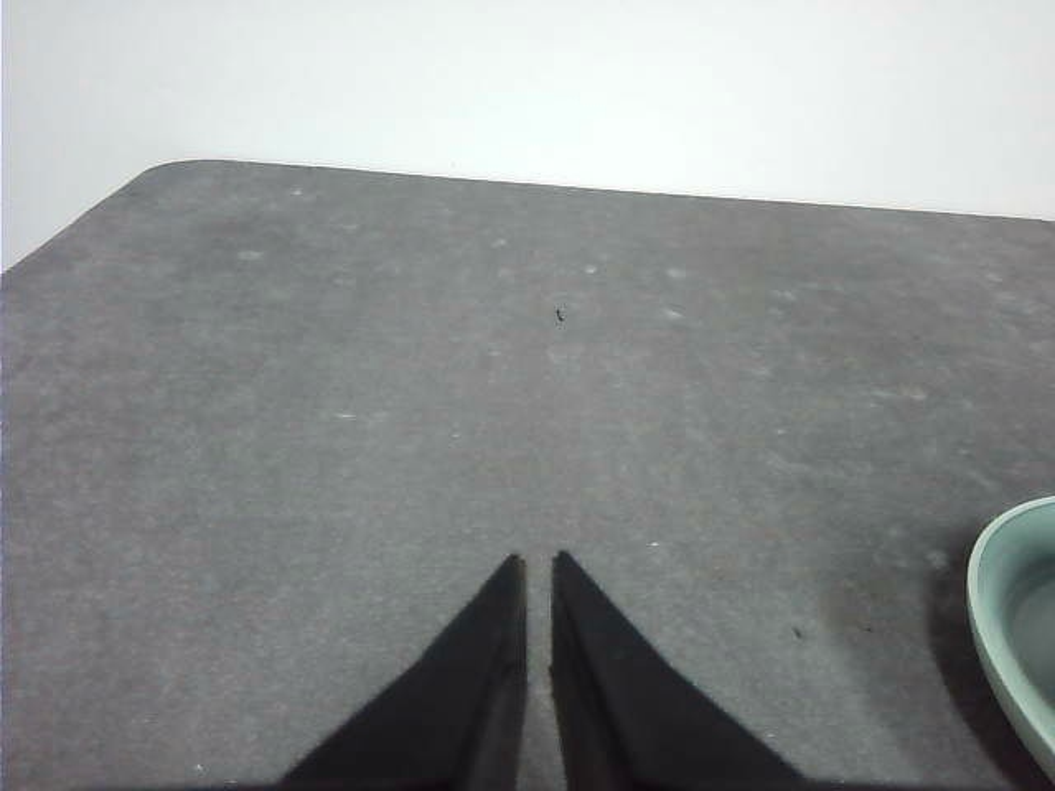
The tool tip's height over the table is 120 mm.
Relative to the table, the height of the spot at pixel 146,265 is 0 mm.
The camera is 211 mm above the table.
